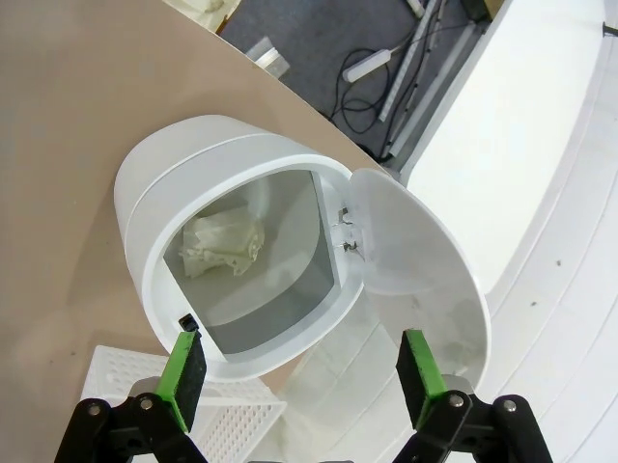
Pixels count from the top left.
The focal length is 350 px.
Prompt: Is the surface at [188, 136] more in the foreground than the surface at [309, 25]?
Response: Yep

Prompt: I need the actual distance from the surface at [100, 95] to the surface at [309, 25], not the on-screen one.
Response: 118.4 cm

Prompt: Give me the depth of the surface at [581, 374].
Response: It's 89.1 cm away.

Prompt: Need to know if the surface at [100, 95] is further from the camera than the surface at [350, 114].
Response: Nope

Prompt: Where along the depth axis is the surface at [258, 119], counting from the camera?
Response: Its depth is about 27.8 cm.

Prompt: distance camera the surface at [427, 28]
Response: That's 143.2 cm.

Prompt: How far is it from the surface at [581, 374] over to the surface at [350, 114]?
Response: The distance is about 139.2 cm.

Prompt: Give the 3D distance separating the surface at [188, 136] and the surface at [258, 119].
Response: They're about 9.5 cm apart.

